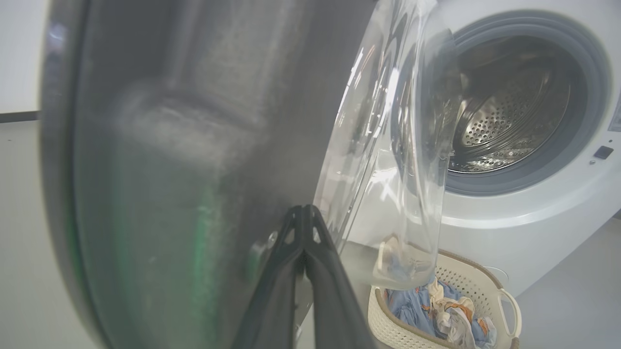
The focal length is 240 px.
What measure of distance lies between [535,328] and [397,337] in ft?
1.227

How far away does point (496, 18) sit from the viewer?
33.4 centimetres

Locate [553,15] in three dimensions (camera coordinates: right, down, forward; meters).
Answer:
(0.336, -0.213, 0.306)

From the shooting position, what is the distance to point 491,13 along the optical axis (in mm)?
332

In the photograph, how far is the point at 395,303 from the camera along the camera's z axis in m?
0.562

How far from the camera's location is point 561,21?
305mm

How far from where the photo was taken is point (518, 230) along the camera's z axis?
1.550 feet

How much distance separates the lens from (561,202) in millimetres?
421

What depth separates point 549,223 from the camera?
1.448ft

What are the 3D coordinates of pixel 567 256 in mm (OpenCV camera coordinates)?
(513, 174, 449)

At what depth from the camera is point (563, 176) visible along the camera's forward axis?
410 mm

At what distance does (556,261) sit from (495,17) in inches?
19.24

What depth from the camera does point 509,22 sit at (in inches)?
13.06

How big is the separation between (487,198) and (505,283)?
22.1cm

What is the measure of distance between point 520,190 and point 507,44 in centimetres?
27.3

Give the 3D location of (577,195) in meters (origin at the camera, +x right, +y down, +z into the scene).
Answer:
(0.479, 0.046, 0.404)

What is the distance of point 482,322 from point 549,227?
0.773ft

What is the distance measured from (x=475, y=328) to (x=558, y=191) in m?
0.317
